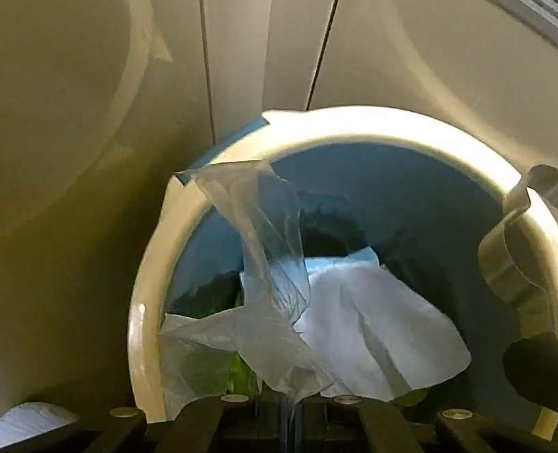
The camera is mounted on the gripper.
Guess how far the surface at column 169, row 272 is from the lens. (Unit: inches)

It's 10.1 in away.

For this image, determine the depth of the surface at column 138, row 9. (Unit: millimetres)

It's roughly 186 mm from the lens.

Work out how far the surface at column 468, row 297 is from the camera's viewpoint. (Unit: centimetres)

Roughly 38.5 cm from the viewpoint.

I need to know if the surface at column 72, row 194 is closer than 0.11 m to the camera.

No

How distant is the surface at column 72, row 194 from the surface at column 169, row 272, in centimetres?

The distance is about 6.5 cm.

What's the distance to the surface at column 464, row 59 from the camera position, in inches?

9.7 in from the camera.

